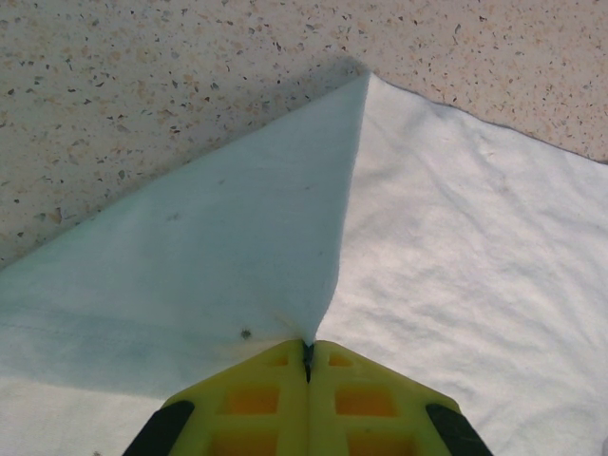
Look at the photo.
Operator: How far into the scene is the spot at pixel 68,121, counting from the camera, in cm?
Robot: The spot at pixel 68,121 sits about 14.7 cm away.
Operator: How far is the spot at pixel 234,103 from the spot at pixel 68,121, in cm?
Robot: About 6.7 cm.
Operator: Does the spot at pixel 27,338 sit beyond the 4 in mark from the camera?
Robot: yes
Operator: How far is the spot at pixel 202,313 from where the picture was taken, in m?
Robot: Roughly 0.155 m from the viewpoint.
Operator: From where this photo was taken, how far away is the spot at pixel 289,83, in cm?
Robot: Approximately 17.3 cm.
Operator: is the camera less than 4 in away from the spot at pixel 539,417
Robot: no
